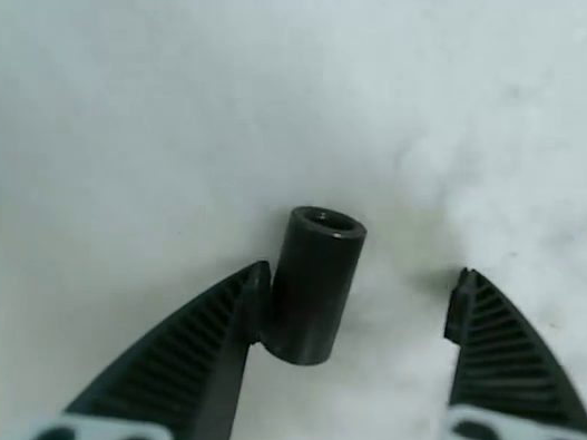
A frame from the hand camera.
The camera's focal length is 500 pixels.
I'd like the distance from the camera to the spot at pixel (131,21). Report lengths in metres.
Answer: 0.134
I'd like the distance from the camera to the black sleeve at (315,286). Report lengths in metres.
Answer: 0.128
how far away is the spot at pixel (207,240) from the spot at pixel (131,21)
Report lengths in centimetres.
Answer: 6.4
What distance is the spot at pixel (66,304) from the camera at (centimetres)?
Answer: 16.2
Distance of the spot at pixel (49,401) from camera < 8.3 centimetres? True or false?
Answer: False
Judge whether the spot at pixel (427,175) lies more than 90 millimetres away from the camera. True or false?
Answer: True
